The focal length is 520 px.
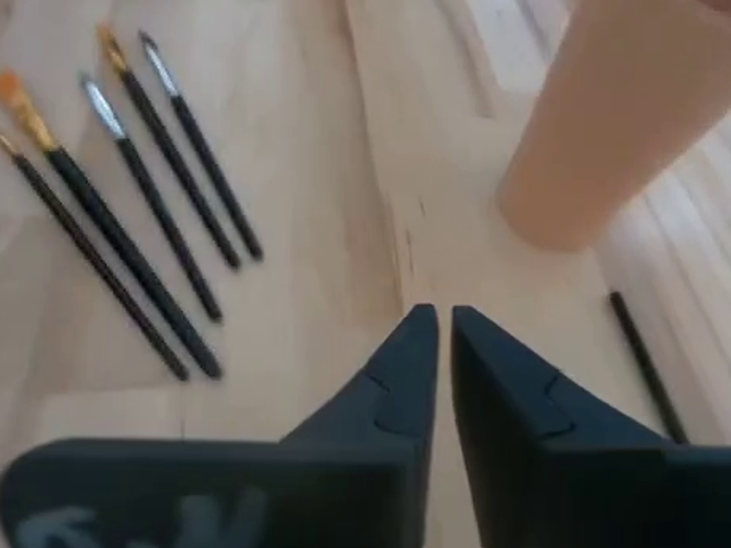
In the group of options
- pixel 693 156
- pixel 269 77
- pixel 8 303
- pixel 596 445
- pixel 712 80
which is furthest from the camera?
pixel 693 156

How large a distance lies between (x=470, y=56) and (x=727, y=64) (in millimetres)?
200

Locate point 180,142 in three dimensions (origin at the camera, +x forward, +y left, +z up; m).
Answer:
(0.259, 0.089, 0.064)

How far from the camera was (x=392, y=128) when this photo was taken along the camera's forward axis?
0.950 ft

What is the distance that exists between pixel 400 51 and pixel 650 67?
7.43 inches

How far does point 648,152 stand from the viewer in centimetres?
20.2

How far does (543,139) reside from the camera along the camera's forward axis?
0.23 meters

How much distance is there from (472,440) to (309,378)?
4.93 inches

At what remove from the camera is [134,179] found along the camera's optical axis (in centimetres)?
24.2

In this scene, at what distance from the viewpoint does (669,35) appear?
162 mm

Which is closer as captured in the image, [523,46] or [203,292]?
[203,292]

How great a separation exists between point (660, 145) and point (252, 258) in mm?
176

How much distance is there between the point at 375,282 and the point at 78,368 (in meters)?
0.12

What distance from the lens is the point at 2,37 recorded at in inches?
10.88

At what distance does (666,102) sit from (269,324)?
6.83 inches

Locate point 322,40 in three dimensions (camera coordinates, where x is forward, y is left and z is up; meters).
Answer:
(0.322, 0.026, 0.145)

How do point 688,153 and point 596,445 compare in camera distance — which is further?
point 688,153

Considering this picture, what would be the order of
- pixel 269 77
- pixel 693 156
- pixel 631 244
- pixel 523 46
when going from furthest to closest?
1. pixel 523 46
2. pixel 693 156
3. pixel 269 77
4. pixel 631 244

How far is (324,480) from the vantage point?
0.110 ft

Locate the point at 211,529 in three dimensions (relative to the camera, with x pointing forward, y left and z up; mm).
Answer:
(35, 10, -17)

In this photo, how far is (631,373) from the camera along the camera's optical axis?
22.8 cm

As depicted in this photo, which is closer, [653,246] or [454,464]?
[454,464]

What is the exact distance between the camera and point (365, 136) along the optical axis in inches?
11.11
